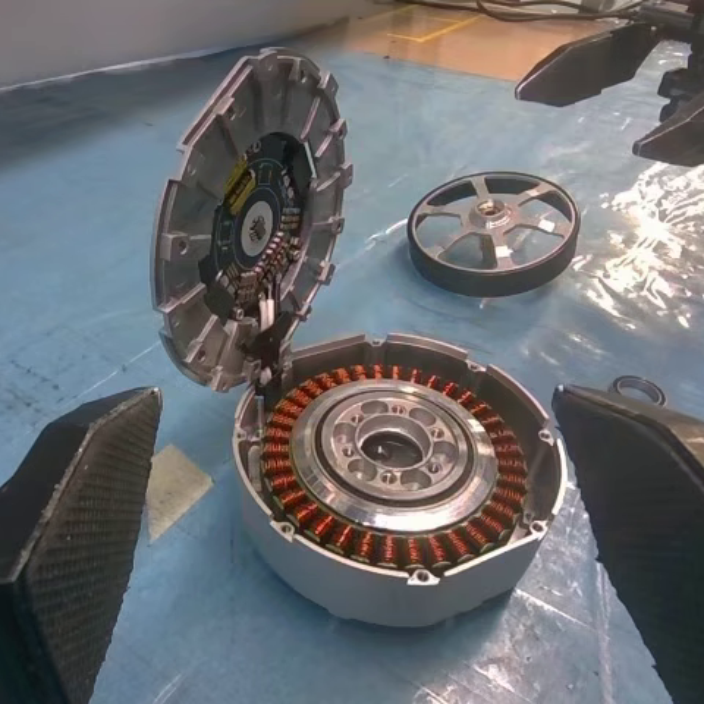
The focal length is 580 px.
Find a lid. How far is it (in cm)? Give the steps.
Position in the image: (250, 216)
Edges: (198, 381), (306, 57)
Size in the image = √((306 − 198)² + (381 − 57)²) = 342 px
True size ≈ 9.0 cm
Depth = focal length × true size / size in the image = 580 × 9.0 / 342 = 15.3 cm
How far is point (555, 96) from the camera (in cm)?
27.5
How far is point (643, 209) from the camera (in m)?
0.373
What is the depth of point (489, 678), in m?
0.153
